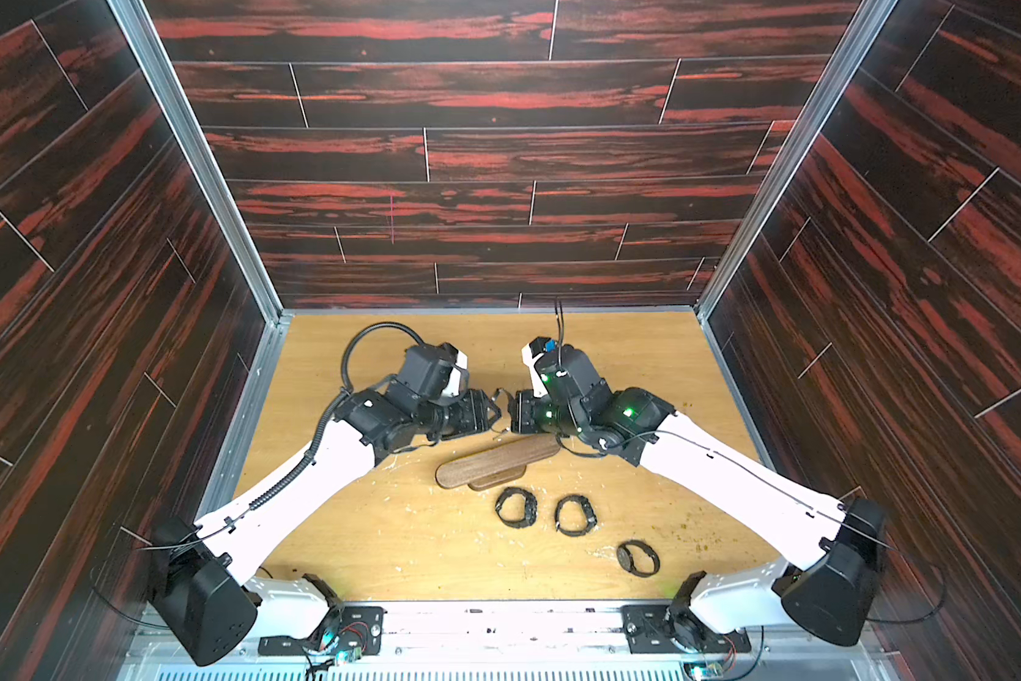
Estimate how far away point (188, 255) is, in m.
0.90
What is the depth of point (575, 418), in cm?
56.6
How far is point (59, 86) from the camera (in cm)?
61.4
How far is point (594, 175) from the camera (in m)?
0.93
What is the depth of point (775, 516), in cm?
43.4
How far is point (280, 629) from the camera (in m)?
0.57
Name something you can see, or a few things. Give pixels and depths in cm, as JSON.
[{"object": "chunky black watch", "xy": [530, 514], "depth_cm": 84.0}, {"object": "thin black band watch", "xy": [625, 558], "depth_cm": 80.8}, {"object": "black watch with strap", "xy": [592, 520], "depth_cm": 83.8}]
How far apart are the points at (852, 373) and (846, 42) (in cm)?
55.6
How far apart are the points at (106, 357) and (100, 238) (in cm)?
18.1
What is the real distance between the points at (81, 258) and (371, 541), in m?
0.65
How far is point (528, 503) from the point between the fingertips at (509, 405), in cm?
21.3
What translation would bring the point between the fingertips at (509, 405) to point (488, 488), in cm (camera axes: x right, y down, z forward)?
-3.0, 18.2, 13.5
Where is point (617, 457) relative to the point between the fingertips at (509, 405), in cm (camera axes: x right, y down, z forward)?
10.2, 3.2, -24.7
